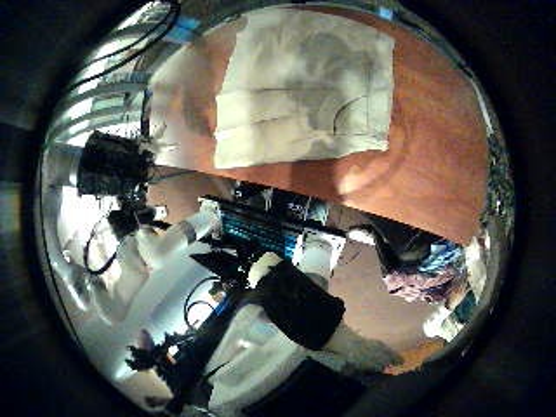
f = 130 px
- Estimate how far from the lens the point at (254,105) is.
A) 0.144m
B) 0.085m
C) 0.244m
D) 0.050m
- C)
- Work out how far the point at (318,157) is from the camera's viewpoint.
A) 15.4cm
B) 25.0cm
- B)
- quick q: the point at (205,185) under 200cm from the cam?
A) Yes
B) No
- A)
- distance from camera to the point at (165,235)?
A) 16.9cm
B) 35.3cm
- B)
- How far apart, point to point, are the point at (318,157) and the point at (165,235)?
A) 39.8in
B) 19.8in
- B)
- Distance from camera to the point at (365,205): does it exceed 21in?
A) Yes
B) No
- B)
